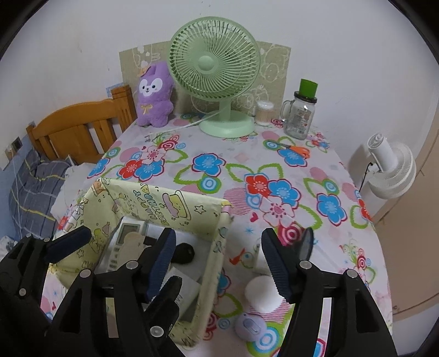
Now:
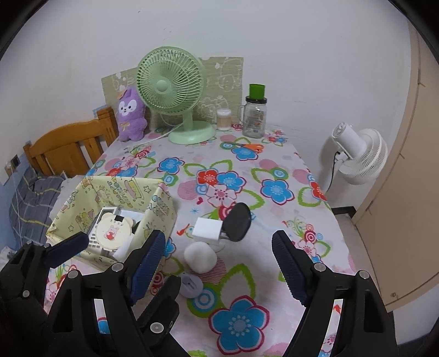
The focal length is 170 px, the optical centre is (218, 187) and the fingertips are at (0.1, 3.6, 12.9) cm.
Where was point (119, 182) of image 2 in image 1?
[153, 194]
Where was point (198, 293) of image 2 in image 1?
[261, 336]
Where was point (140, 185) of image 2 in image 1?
[190, 204]
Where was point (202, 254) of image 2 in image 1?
[267, 291]
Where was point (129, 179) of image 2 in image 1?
[171, 192]
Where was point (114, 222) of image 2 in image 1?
[144, 247]
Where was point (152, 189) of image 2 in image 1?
[208, 210]
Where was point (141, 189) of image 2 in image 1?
[190, 208]
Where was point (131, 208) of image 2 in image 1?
[166, 226]
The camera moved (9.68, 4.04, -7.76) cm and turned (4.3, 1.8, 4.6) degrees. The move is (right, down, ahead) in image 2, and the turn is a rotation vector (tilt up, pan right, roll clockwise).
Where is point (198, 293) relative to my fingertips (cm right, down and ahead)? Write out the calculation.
Same point in image 1: (261, 336)
Lens distortion: too large to triangulate
Depth by eye ≈ 21.5 cm
Right of the camera ≈ -2.9 cm
Down from the camera ≈ 15.7 cm
Offset = (right, down, depth) - fingertips = (-2.9, 15.7, 21.5) - (0.1, 3.6, 12.9) = (-3.0, 12.1, 8.6) cm
Would closing now pinch that exact spot? no
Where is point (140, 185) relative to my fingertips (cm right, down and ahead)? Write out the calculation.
Same point in image 1: (190, 204)
Lens distortion: too large to triangulate
Depth by eye ≈ 27.2 cm
Right of the camera ≈ -13.4 cm
Down from the camera ≈ -0.4 cm
Offset = (right, down, depth) - fingertips = (-13.4, -0.4, 27.2) - (0.1, 3.6, 12.9) = (-13.5, -4.0, 14.3) cm
Would closing now pinch that exact spot? no
